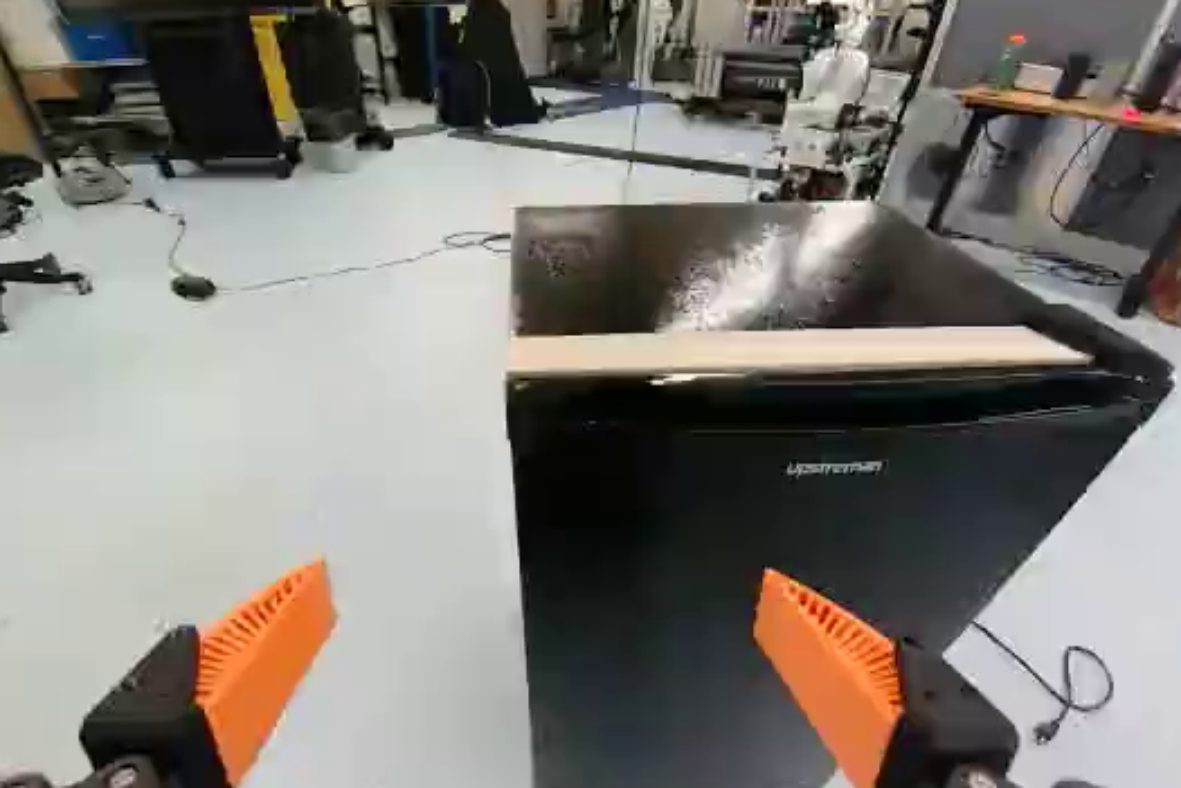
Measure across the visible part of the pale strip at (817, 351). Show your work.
True size ≈ 41.6 cm
Edge pixels: (506, 358), (1066, 346)
Size in the image = √((1066 − 506)² + (358 − 346)²) = 560 px
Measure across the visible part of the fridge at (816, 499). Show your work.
True size ≈ 44.6 cm
Edge pixels: (516, 511), (1084, 489)
Size in the image = √((1084 − 516)² + (511 − 489)²) = 568 px
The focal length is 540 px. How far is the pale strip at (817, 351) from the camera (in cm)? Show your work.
Distance = focal length × true size ÷ size in the image = 540 × 41.6 ÷ 560 = 40.1 cm
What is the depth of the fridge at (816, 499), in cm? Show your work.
Distance = focal length × true size ÷ size in the image = 540 × 44.6 ÷ 568 = 42.4 cm
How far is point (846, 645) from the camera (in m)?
0.139
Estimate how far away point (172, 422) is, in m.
1.575
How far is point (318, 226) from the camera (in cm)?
302.4
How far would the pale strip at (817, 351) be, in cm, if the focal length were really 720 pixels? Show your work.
Distance = focal length × true size ÷ size in the image = 720 × 41.6 ÷ 560 = 53.5 cm
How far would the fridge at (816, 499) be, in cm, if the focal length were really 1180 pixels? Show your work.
Distance = focal length × true size ÷ size in the image = 1180 × 44.6 ÷ 568 = 92.7 cm
